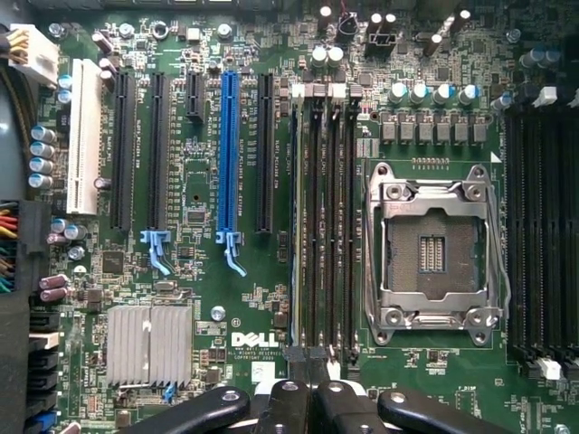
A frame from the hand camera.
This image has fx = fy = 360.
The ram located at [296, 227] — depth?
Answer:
approximately 20 centimetres
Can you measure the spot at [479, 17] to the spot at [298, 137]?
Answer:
approximately 13 centimetres
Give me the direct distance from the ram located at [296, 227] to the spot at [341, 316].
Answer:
approximately 6 centimetres
